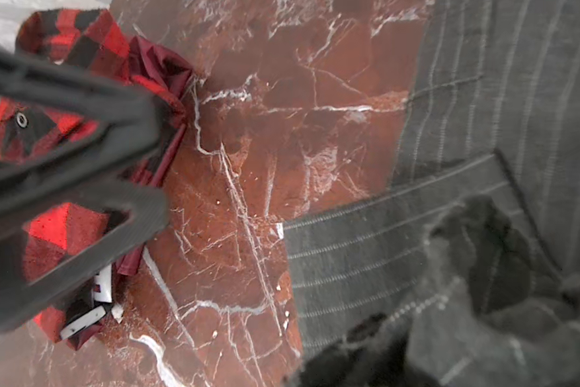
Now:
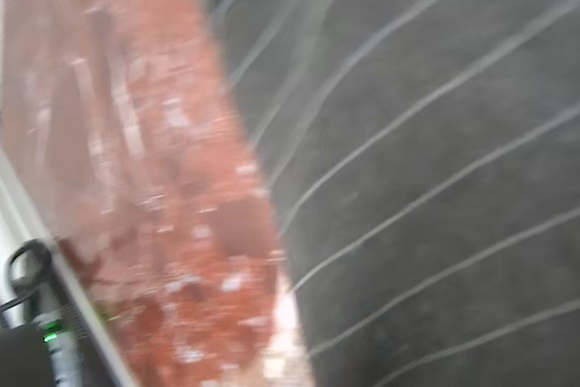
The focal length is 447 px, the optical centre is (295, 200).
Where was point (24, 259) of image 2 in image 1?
out of view
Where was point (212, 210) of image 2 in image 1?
out of view
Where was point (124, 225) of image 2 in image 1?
out of view
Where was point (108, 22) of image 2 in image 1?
out of view
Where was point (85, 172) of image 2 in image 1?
out of view
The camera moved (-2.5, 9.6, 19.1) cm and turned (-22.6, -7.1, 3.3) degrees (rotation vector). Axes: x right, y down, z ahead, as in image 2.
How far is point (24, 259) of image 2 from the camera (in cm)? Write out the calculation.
Same point in image 1: out of view, so can't triangulate
Estimated depth ~ 33.4 cm
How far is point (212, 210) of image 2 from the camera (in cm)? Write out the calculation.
Same point in image 1: out of view, so can't triangulate
Estimated depth ~ 17.3 cm
